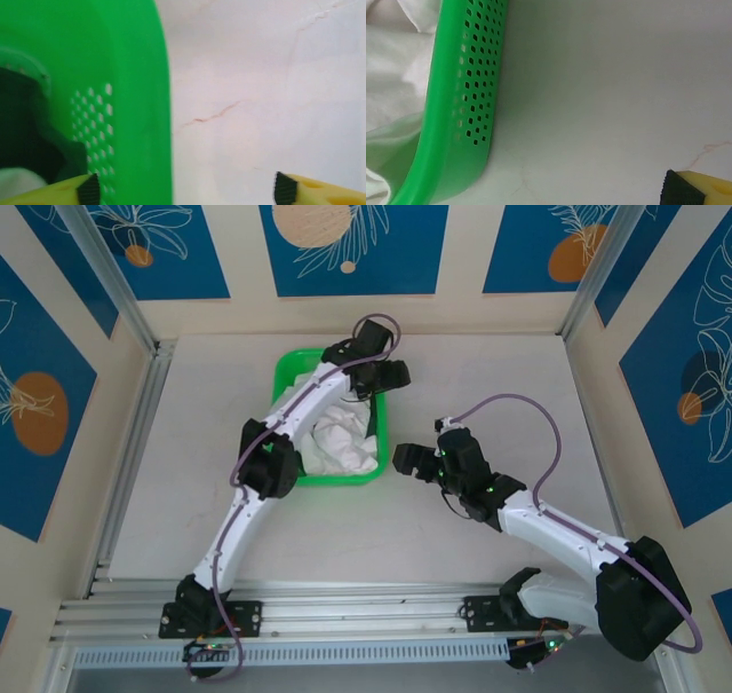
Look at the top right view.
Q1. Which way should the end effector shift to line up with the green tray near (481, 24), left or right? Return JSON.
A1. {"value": "left"}

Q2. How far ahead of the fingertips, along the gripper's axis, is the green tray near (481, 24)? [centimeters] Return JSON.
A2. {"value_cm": 12.7}

